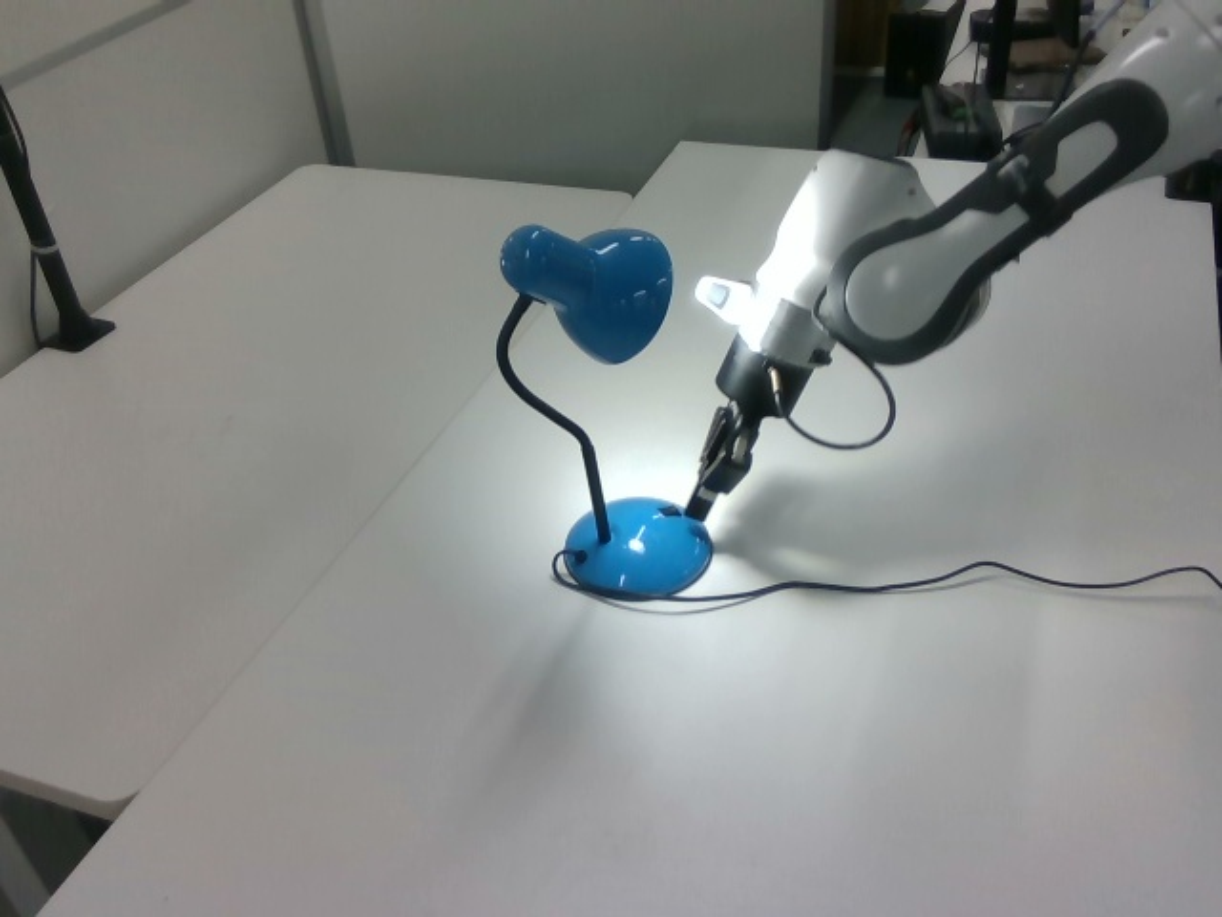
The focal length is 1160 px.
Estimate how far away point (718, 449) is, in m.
1.024
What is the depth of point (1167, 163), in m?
0.803
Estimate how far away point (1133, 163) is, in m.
0.782
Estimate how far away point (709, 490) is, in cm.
103.3
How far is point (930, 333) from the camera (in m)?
0.831
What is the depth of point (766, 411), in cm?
99.2
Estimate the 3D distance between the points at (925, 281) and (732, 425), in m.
0.241
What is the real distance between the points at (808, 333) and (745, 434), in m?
0.104
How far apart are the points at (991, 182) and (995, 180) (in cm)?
0.3
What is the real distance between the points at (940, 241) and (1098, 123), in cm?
12.5
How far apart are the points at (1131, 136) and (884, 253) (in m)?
0.174
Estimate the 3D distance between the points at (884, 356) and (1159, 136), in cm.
23.0
